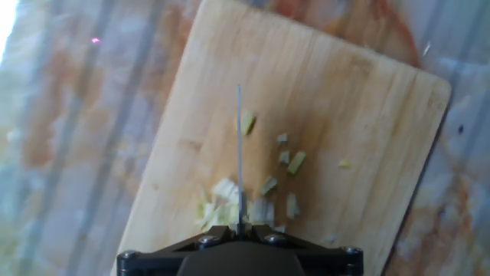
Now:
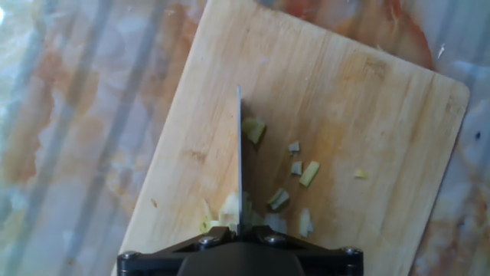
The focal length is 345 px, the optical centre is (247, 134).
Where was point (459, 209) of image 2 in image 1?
[440, 198]
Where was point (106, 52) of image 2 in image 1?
[110, 50]
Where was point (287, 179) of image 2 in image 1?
[275, 167]
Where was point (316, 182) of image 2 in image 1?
[302, 170]
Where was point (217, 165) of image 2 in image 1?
[210, 155]
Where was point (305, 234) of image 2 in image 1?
[292, 217]
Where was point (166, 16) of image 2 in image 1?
[165, 16]
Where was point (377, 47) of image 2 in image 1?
[364, 45]
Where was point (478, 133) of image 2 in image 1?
[461, 126]
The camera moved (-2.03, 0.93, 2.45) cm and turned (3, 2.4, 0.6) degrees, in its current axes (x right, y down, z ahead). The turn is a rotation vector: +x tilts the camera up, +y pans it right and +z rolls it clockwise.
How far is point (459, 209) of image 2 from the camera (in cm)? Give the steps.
Same point in image 1: (440, 198)
Lens distortion: small
With the camera's turn undone = (440, 198) rotated by (-3, -2.4, -0.6) degrees = (424, 213)
Disparity in x = 424 − 459 = -35 px
Pixels from centre = 424 − 247 = 177 px
Depth = (focal length × move right − pixels from centre × move ahead) / disparity = (345 × (-2.03) − 177 × 2.45) / (-35) = (-700.35 − 433.65) / (-35) = -1134 / (-35) = 32.4 cm
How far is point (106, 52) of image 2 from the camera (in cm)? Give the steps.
Same point in image 1: (110, 50)
Lens distortion: small
With the camera's turn undone = (110, 50) rotated by (-3, -2.4, -0.6) degrees = (94, 69)
Disparity in y = 69 − 52 = 17 px
Pixels from centre = 69 − 134 = -65 px
Depth = (focal length × move down − pixels from centre × move ahead) / disparity = (345 × 0.93 − (-65) × 2.45) / 17 = (320.85 − (-159.25)) / 17 = 480.1 / 17 = 28.2 cm
